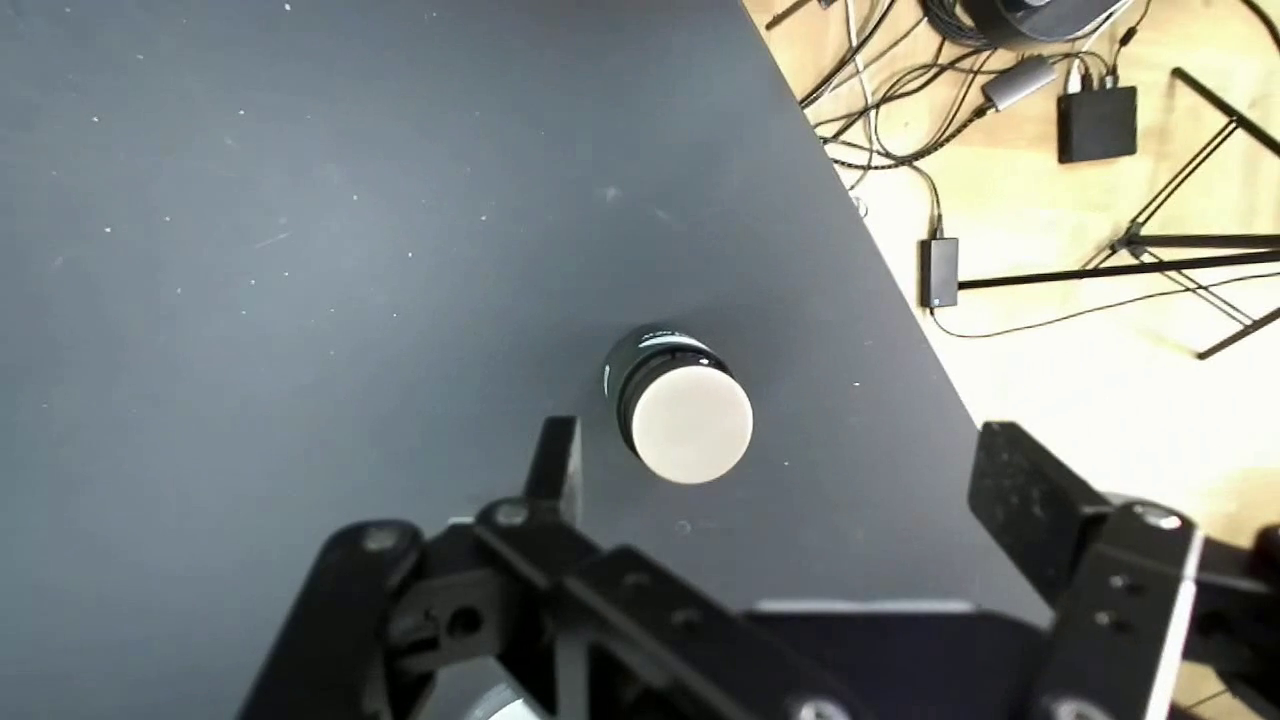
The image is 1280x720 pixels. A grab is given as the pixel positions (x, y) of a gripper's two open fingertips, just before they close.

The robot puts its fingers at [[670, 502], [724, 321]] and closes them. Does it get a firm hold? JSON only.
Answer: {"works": true}

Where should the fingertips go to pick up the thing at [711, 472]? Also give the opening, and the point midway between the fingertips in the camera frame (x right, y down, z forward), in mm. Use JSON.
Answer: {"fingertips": [[615, 453], [748, 365]], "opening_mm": 74, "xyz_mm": [17, 21, 338]}

